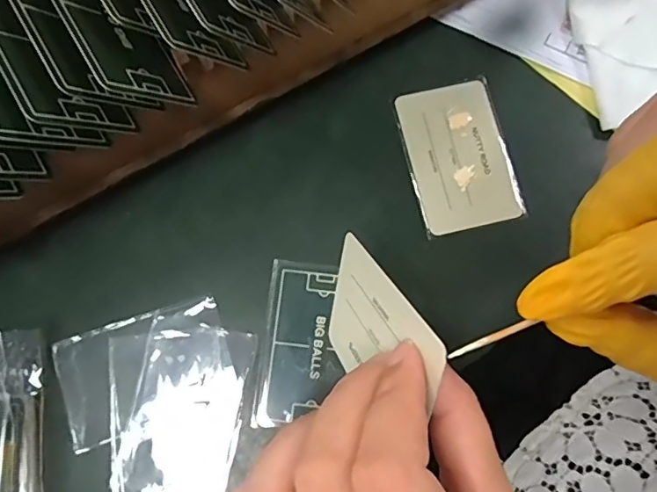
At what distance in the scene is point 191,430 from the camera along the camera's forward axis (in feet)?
0.89

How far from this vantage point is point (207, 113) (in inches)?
11.11

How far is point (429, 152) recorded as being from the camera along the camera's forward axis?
0.30 meters

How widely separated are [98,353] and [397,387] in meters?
0.19

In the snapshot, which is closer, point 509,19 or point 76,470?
point 76,470

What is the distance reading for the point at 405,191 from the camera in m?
0.30

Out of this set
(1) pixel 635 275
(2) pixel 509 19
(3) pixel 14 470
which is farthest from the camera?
(2) pixel 509 19

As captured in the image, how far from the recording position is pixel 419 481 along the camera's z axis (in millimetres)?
128

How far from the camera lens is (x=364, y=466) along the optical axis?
13.1 cm

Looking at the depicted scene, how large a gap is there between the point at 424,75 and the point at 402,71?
13 millimetres

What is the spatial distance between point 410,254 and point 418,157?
2.22 inches

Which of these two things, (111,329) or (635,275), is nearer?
(635,275)

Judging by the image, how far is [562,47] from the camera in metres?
0.32

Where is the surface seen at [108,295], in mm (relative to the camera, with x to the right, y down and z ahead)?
(-118, 27, 286)

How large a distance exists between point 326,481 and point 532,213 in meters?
0.21

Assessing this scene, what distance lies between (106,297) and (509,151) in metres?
0.24

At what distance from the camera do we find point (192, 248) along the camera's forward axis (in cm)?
29.1

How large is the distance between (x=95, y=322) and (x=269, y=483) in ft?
0.58

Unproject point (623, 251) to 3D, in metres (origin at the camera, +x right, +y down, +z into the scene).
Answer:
(0.077, 0.001, 0.140)

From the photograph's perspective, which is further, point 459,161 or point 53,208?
point 459,161

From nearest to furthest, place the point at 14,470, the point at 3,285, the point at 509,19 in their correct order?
the point at 14,470 < the point at 3,285 < the point at 509,19

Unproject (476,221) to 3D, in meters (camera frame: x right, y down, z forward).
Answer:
(0.082, -0.013, 0.296)

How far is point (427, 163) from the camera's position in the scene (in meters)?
0.30
